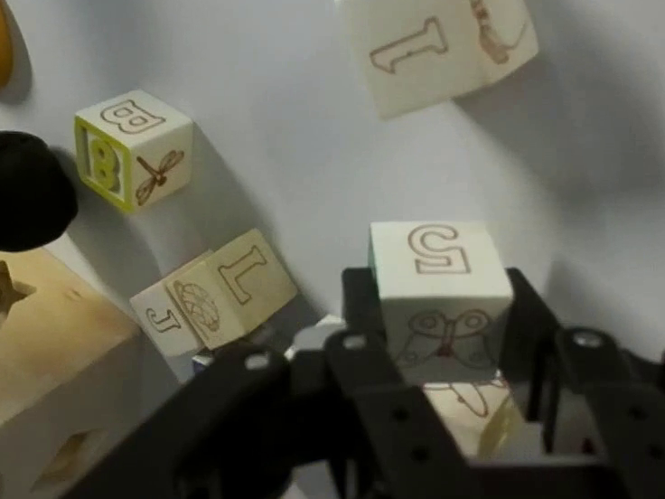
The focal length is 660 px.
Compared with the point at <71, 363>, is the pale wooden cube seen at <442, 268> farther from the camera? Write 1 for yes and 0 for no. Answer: 0
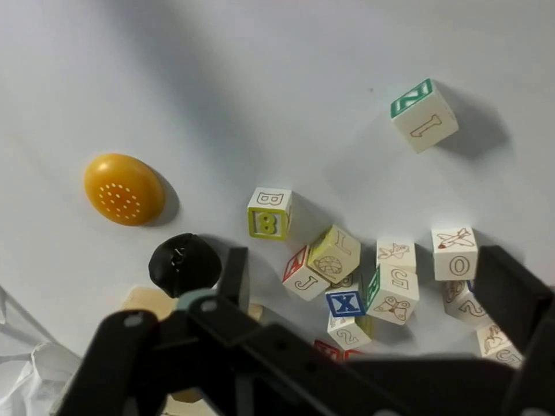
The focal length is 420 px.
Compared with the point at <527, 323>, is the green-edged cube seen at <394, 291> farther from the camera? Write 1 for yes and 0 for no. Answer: 1
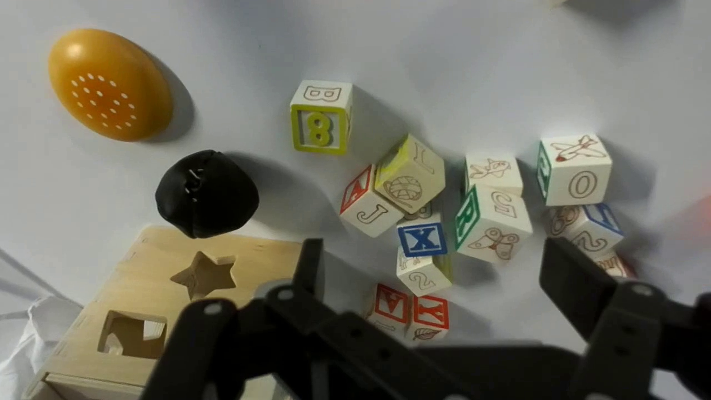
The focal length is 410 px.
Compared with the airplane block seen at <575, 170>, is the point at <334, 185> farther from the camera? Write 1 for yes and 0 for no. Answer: 1
